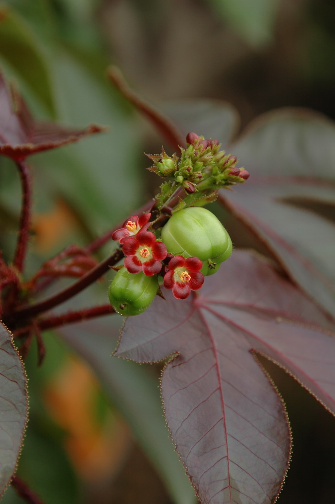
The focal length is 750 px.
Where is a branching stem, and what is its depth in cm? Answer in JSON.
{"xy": [23, 216], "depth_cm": 16.5}
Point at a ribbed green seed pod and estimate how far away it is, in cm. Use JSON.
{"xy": [197, 237], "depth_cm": 13.1}
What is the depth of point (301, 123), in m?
0.221
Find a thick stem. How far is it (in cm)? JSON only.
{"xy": [68, 290], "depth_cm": 15.2}
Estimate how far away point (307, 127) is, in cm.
22.0
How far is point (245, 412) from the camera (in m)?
0.144
